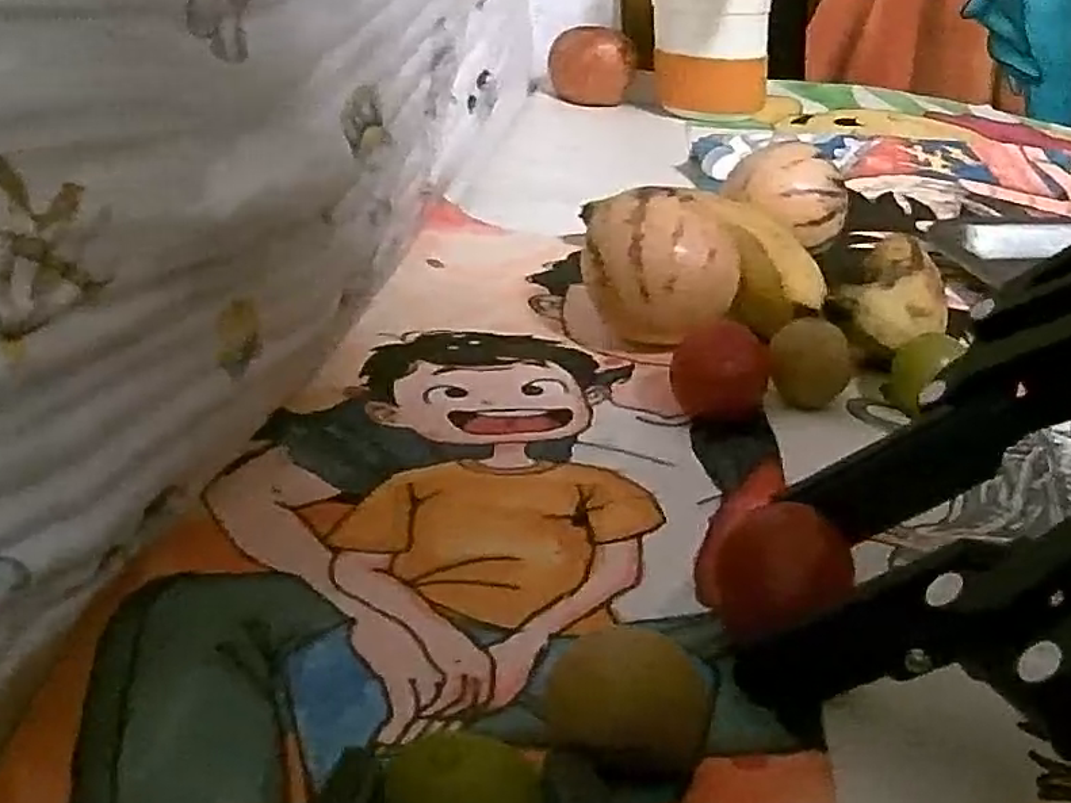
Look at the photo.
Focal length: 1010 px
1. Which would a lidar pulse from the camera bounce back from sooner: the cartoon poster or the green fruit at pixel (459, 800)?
the green fruit
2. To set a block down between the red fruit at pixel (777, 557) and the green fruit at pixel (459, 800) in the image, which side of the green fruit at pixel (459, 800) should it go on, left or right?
right
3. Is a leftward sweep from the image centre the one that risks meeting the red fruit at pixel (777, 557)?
no
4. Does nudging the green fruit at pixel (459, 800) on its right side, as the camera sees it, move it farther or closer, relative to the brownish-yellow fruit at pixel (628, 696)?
farther
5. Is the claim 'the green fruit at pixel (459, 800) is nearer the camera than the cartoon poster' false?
no
